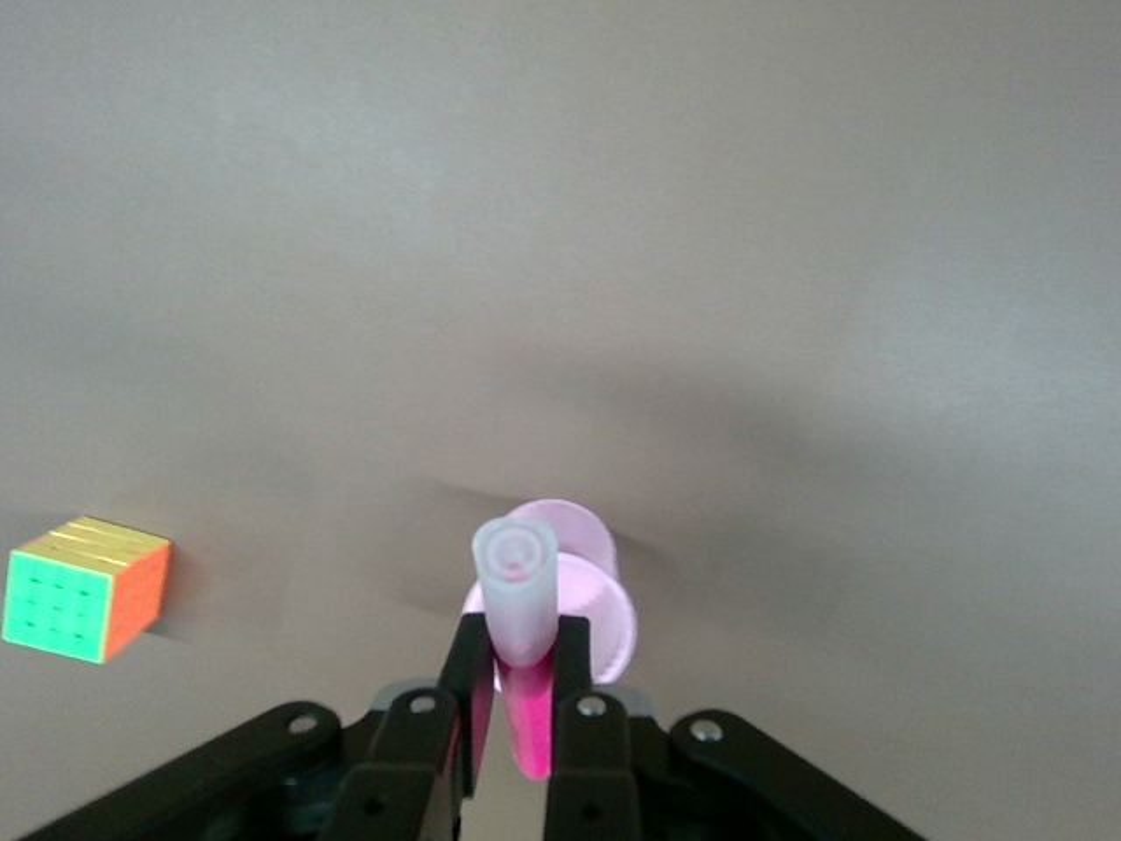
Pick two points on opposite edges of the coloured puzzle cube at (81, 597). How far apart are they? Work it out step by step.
Actual size ~ 8.4 cm
Endpoints: (68, 656), (99, 521)
Size in pixels = sqrt((99 - 68)**2 + (656 - 521)**2) = 139 px
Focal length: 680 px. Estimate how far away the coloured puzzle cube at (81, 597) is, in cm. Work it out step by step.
Distance = focal length * actual size / size in pixels = 680 * 8.4 / 139 = 41.1 cm
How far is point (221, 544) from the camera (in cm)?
45.0
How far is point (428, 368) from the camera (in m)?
0.425
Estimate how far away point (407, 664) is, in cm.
46.8
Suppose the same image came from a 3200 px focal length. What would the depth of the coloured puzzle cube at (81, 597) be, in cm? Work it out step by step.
Distance = focal length * actual size / size in pixels = 3200 * 8.4 / 139 = 193.4 cm
